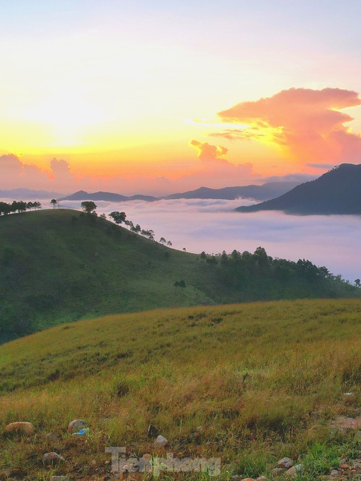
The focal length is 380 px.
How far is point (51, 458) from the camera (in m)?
5.633
